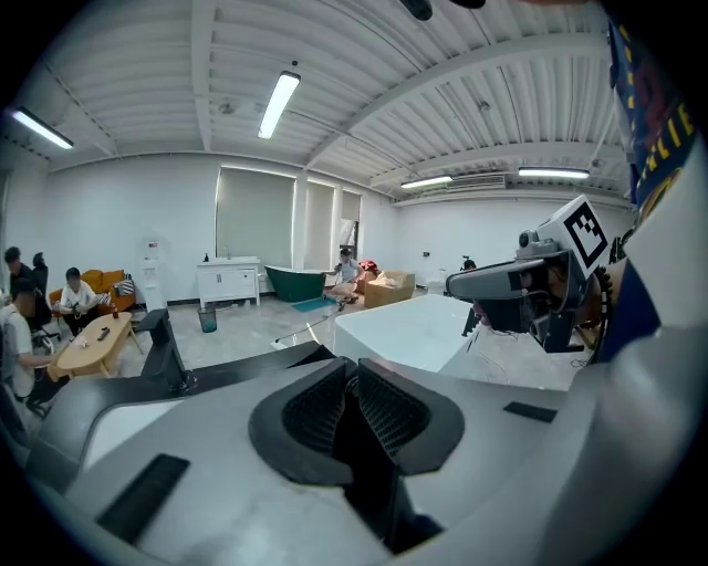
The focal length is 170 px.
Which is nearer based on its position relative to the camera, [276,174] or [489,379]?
[489,379]

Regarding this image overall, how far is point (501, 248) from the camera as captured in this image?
3052 mm

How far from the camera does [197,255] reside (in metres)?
2.400

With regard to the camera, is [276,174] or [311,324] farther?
[276,174]

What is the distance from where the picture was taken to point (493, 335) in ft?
6.689

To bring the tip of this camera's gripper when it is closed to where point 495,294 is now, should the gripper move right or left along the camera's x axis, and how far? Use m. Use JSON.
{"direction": "right", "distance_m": 0.126}

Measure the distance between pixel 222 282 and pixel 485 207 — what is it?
5.699m

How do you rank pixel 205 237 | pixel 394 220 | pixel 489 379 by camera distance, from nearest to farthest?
pixel 489 379
pixel 205 237
pixel 394 220

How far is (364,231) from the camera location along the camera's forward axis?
15.238 ft

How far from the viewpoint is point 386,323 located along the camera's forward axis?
1.350m

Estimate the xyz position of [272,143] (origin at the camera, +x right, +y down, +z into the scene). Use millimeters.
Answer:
(-1419, -2468, 2360)

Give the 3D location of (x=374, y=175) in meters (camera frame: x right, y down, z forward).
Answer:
(0.588, -2.628, 3.797)

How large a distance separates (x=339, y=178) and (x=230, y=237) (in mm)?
2871

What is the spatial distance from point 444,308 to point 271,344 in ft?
6.249

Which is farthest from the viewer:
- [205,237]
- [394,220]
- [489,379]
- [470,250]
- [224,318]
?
[394,220]

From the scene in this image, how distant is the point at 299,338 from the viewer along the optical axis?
1.876 metres

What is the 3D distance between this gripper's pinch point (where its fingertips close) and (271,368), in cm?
39.7

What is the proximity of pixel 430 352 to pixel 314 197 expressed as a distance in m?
3.821

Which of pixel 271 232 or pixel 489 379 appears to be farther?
pixel 271 232

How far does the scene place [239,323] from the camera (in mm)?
2051

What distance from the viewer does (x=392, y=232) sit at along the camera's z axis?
17.231 ft

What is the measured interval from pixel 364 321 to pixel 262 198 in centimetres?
328.0

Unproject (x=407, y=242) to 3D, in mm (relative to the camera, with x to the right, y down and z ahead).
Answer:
(1805, -1170, 5122)

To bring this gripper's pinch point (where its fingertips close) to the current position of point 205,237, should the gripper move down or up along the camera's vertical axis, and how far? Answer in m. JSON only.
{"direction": "up", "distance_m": 0.823}

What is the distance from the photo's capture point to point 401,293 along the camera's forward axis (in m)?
2.931

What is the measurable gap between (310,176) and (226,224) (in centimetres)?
209.4

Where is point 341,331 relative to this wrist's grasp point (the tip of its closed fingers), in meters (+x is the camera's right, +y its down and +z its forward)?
(-0.073, 0.290, 0.958)
